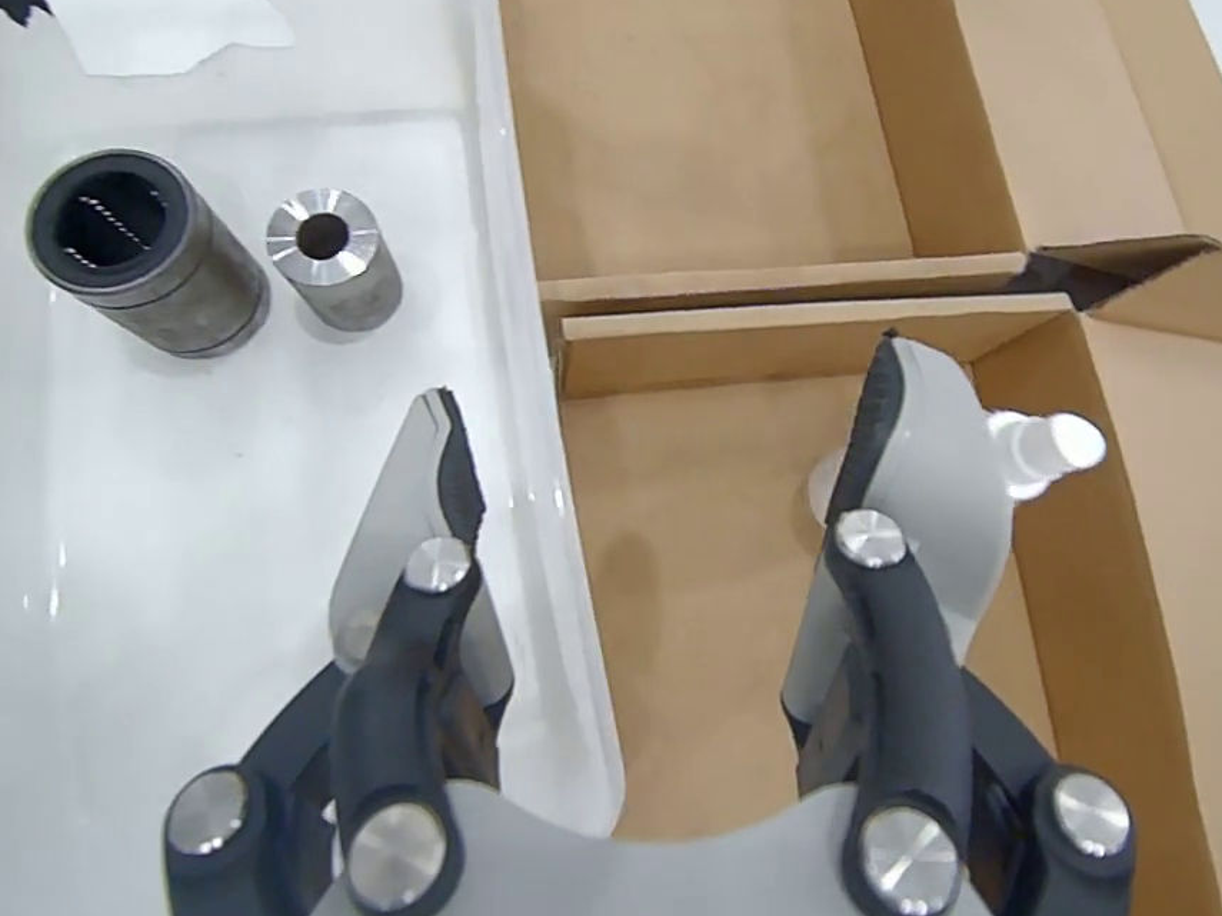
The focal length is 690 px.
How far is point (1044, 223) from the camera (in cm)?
29.2
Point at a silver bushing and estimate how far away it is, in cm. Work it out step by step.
Pixel: (335, 260)
Edge pixels: (292, 286), (380, 233)
Span in pixels = √((380 − 292)² + (286 − 233)²) = 103 px
True span ≈ 3.5 cm
Distance = focal length × true span / span in pixels = 690 × 3.5 / 103 = 23.4 cm
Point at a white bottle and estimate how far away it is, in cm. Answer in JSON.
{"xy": [1044, 446], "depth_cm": 17.8}
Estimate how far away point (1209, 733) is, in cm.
25.0
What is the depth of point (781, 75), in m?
0.356
